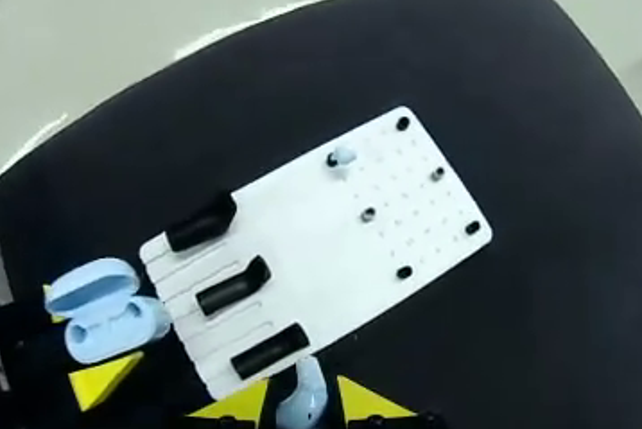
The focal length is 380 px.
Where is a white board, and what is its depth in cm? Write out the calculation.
Location: (355, 212)
Edge pixels: (271, 173), (359, 327)
Size in pixels = sqrt((359 - 271)**2 + (327 - 173)**2) = 177 px
Actual size ~ 15.8 cm
Distance = focal length * actual size / size in pixels = 380 * 15.8 / 177 = 33.9 cm
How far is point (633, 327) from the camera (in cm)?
32.7
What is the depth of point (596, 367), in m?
0.318
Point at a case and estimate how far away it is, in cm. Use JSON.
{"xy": [106, 306], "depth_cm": 15.3}
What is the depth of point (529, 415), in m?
0.308
